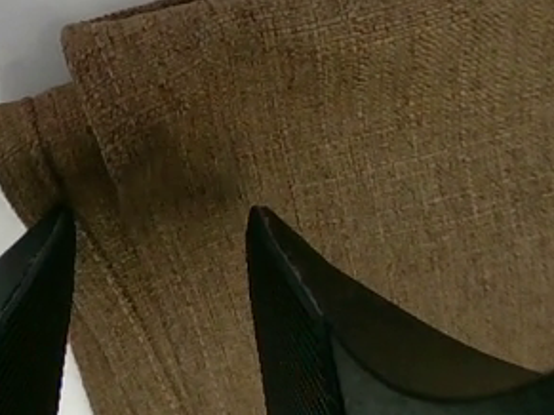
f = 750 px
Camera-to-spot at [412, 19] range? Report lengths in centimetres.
14.6
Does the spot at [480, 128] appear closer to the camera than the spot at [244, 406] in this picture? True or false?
true
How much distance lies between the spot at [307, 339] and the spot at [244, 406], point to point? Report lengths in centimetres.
9.9
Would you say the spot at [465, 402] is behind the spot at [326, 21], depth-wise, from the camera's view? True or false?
false
